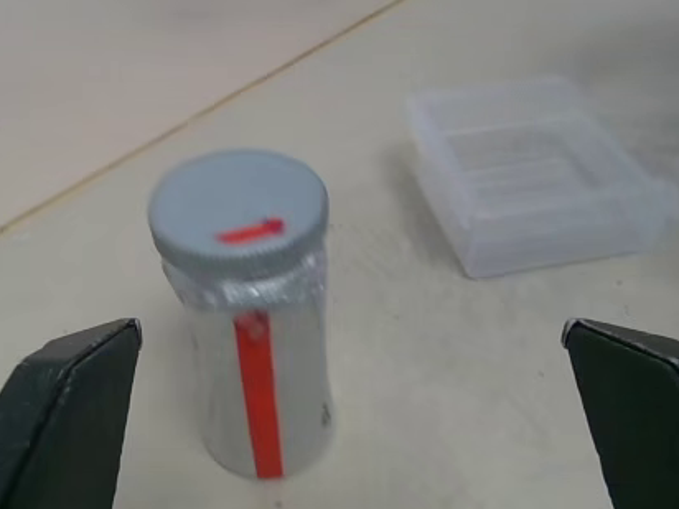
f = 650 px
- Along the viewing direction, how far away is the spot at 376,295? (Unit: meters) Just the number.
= 0.295
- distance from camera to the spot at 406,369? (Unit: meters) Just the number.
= 0.265
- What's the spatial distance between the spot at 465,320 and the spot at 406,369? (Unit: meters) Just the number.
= 0.038
